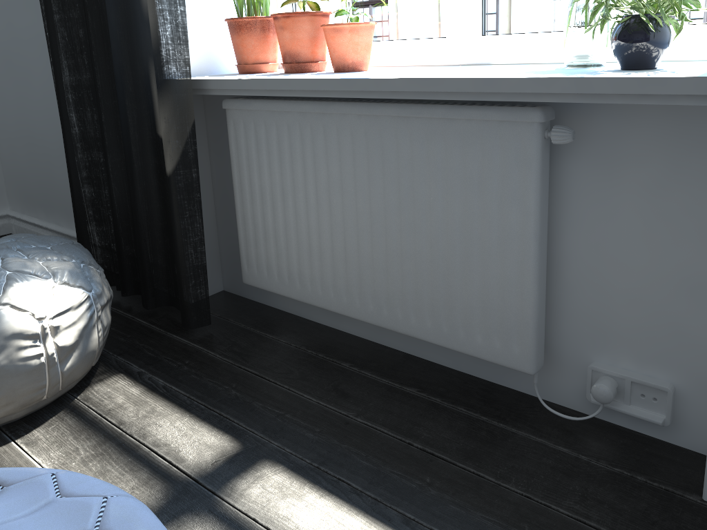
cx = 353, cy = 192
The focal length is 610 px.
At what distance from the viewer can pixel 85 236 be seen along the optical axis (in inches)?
85.8

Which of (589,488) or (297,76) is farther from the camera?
(297,76)

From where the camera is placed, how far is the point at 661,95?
1.02 meters

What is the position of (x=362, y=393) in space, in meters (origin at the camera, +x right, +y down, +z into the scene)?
(0.02, 0.50, 1.51)

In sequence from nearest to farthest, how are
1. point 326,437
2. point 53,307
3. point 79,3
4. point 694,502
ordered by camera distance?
point 694,502, point 326,437, point 53,307, point 79,3

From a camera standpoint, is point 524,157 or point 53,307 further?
point 53,307

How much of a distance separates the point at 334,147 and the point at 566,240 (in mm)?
617

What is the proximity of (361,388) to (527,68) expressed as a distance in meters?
0.89

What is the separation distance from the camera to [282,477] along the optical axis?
123 centimetres

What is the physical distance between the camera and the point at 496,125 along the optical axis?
1.27 meters

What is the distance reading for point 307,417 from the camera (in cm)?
143

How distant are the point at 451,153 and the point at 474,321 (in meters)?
0.40

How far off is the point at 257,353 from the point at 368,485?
63 centimetres

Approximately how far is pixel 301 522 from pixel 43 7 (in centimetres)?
187

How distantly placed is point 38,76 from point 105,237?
0.86 m

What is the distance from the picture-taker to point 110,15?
5.89ft

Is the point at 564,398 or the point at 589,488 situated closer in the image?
the point at 589,488

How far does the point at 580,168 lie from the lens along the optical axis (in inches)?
50.2

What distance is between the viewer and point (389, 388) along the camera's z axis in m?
1.53

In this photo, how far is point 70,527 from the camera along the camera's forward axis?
25.7 inches

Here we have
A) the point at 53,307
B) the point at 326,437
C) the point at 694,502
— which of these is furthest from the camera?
the point at 53,307

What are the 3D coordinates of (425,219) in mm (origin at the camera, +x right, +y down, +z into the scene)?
(172, 63, 1447)

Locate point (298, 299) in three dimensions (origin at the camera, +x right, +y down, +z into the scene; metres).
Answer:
(-0.16, 0.32, 1.81)
